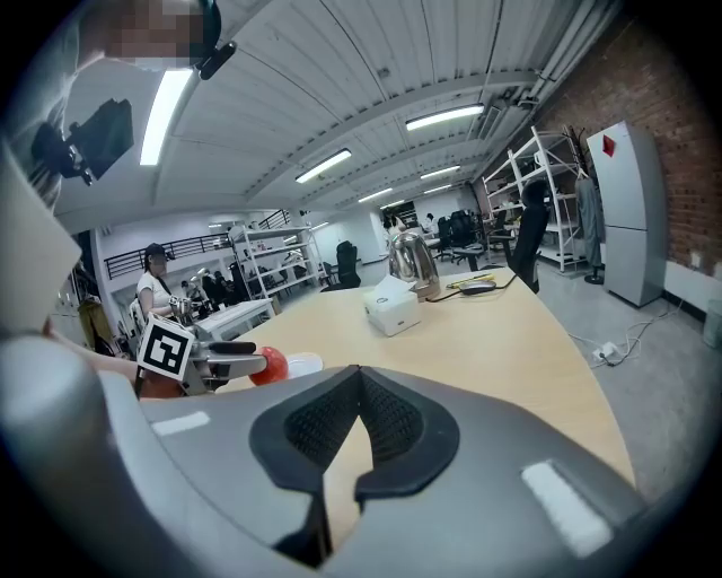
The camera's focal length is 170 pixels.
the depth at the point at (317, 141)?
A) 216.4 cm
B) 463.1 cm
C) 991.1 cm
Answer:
A
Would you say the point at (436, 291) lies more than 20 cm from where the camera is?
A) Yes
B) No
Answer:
A
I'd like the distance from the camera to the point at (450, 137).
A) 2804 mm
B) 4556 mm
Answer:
A
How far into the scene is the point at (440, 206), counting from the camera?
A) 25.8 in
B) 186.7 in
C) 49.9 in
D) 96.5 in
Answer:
B
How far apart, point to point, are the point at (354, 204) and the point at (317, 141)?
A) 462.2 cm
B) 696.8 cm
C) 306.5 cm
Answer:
C
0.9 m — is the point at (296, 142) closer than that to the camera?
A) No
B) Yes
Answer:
A
